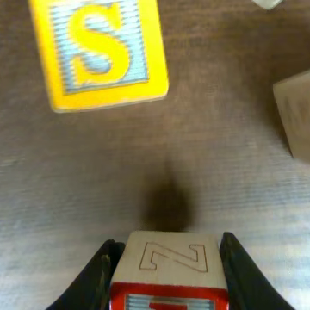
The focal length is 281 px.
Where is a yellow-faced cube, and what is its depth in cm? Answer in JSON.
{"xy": [98, 52], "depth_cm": 7.1}
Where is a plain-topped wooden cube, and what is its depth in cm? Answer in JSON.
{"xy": [167, 257], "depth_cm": 8.2}
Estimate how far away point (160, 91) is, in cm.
7.3
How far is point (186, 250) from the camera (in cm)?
8.7
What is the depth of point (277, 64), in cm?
10.1
